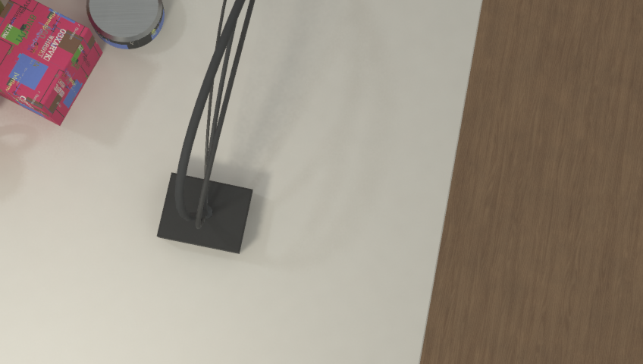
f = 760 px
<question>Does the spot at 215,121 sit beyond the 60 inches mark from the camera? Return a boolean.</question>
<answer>false</answer>
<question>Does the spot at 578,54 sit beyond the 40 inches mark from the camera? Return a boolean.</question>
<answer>true</answer>
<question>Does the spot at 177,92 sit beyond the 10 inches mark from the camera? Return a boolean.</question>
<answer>true</answer>
